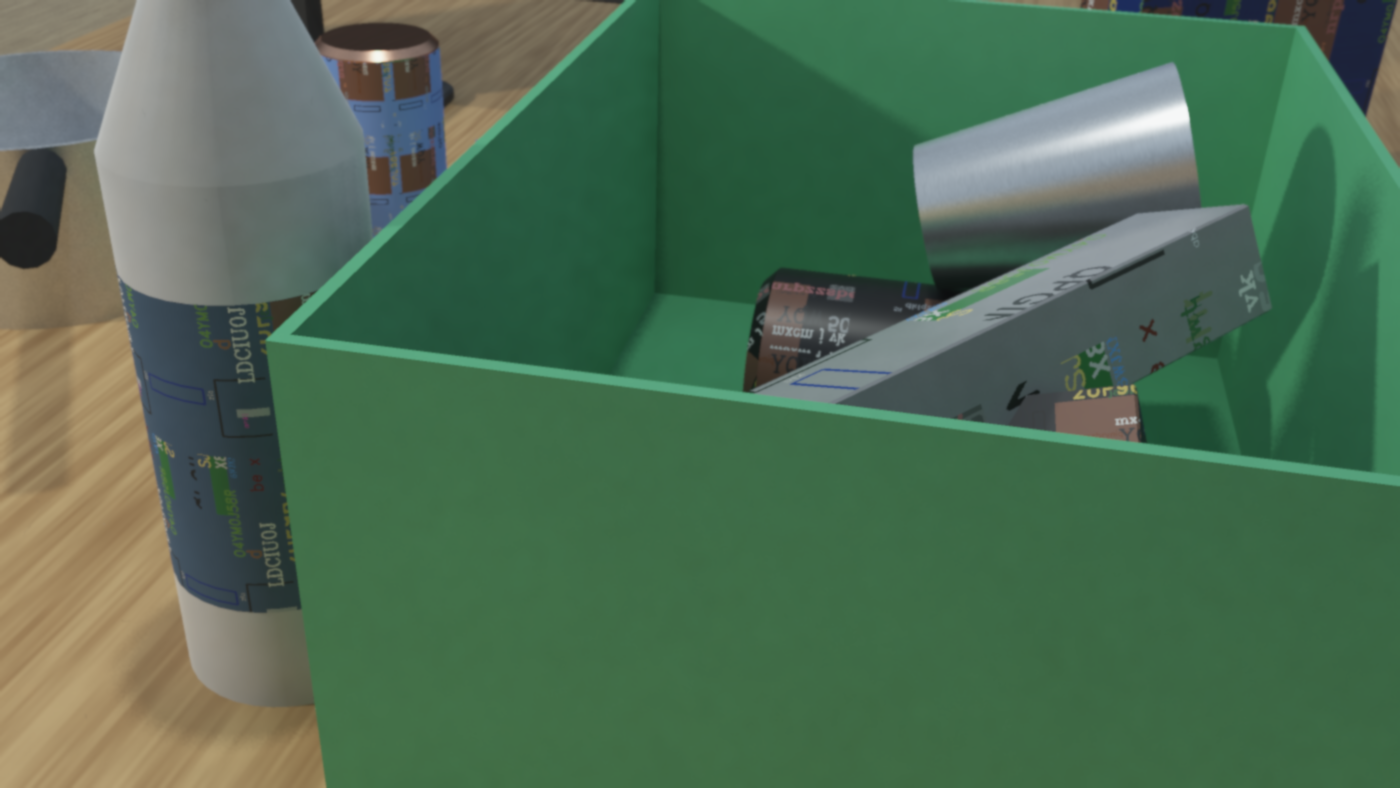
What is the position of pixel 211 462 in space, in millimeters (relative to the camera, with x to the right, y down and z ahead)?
(-148, 21, 426)

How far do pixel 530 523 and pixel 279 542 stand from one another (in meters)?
0.133

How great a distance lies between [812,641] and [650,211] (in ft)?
1.341

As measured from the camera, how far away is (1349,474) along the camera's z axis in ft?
0.974

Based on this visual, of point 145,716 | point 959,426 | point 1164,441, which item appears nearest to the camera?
point 959,426

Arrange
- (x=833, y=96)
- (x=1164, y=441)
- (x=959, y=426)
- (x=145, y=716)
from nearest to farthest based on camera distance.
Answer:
(x=959, y=426), (x=145, y=716), (x=1164, y=441), (x=833, y=96)

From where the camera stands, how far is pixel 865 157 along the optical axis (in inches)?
27.37

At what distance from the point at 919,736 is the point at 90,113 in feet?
2.197

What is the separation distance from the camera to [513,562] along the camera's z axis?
0.352 meters

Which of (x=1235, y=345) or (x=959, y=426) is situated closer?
(x=959, y=426)

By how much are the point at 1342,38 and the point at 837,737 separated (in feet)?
2.303

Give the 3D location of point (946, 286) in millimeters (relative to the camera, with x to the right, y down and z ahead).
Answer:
(98, -43, 560)

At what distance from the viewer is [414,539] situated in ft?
1.164

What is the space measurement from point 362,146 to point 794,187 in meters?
0.329

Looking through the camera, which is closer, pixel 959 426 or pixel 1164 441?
pixel 959 426

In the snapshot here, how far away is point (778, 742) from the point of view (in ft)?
1.189

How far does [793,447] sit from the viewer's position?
1.047 ft

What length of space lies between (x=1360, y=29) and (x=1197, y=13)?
0.132 meters

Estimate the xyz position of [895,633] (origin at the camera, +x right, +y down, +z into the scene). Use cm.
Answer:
(4.7, 5.8, 33.8)

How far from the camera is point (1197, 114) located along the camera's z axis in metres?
0.653

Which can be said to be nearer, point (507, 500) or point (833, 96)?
point (507, 500)

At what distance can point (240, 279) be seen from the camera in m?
0.397

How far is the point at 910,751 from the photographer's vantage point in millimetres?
355
